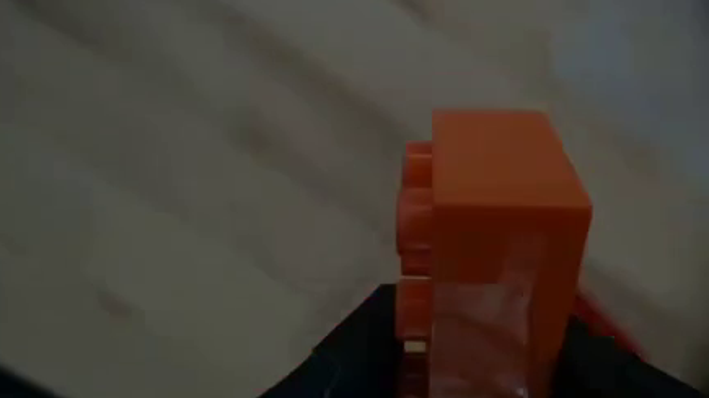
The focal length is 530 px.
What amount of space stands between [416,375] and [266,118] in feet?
0.596

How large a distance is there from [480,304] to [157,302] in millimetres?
220

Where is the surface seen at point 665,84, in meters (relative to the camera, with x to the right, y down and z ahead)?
(0.148, -0.055, 0.239)

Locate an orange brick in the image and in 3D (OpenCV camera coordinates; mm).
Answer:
[496,229], at (18, 4, 64)

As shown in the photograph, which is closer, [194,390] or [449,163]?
[449,163]

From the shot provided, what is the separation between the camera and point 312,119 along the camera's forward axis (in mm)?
245

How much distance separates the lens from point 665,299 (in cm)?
25.2

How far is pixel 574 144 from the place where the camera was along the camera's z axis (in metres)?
0.243

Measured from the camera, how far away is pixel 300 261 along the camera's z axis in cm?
25.4

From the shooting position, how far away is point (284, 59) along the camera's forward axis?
0.242 m

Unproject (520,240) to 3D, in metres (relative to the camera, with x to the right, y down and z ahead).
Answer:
(0.021, 0.005, 0.064)

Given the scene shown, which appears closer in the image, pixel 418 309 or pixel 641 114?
pixel 418 309

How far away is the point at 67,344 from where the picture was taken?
0.857 ft

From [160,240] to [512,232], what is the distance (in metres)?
0.219

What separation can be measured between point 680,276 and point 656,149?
6.7cm

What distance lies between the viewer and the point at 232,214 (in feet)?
0.825

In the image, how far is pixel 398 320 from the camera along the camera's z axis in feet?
0.257
